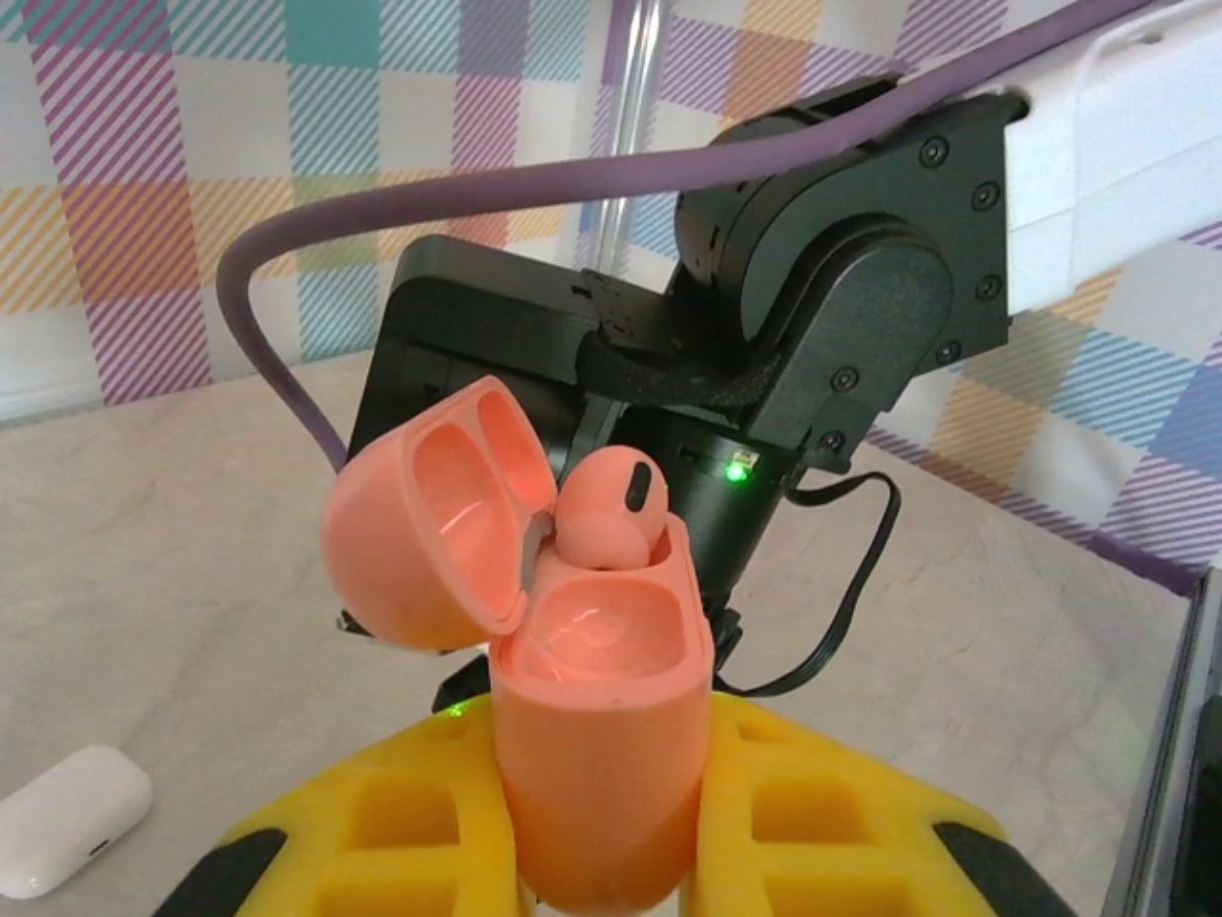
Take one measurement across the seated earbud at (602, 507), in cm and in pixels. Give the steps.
Physical size ~ 1.3 cm
Endpoints: (556, 507), (667, 507)
Size in pixels = 667 - 556 = 111 px
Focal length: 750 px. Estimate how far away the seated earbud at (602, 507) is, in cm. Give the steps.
Depth = focal length * physical size / size in pixels = 750 * 1.3 / 111 = 8.8 cm
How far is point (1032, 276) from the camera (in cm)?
17.6
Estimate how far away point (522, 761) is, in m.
0.067
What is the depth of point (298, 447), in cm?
58.7
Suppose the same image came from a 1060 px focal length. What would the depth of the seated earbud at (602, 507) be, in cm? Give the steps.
Depth = focal length * physical size / size in pixels = 1060 * 1.3 / 111 = 12.4 cm
